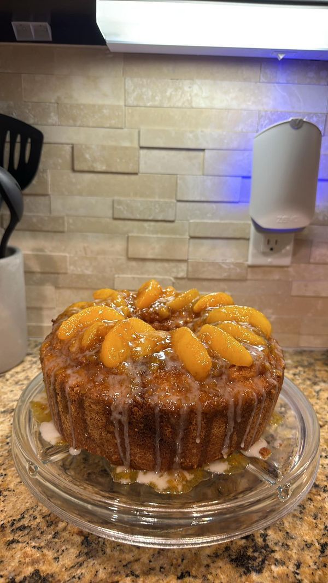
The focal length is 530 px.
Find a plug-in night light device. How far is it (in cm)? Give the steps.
Location: (282, 188)
Endpoints: (267, 264), (296, 118)
Apparent span = √((296 − 267)² + (264 − 118)²) = 149 px
Physical span ≈ 20.9 cm
Distance = focal length × physical span / apparent span = 530 × 20.9 / 149 = 74.3 cm
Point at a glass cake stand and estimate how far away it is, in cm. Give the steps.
Location: (171, 511)
Endpoints: (28, 486), (313, 481)
Apparent span = √((313 − 28)² + (486 − 481)²) = 285 px
Physical span ≈ 26.5 cm
Distance = focal length × physical span / apparent span = 530 × 26.5 / 285 = 49.3 cm
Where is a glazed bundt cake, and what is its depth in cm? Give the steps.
Location: (161, 376)
Endpoints: (44, 374), (282, 380)
Apparent span = √((282 − 44)² + (380 − 374)²) = 238 px
Physical span ≈ 24.3 cm
Distance = focal length × physical span / apparent span = 530 × 24.3 / 238 = 54.1 cm
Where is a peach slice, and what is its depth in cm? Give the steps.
Location: (86, 320)
Endpoints: (57, 331), (115, 310)
Apparent span = √((115 − 57)² + (331 − 310)²) = 62 px
Physical span ≈ 6.9 cm
Distance = focal length × physical span / apparent span = 530 × 6.9 / 62 = 59.0 cm
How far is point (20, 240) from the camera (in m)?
0.830
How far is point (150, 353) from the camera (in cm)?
53.8
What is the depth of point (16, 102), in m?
0.770
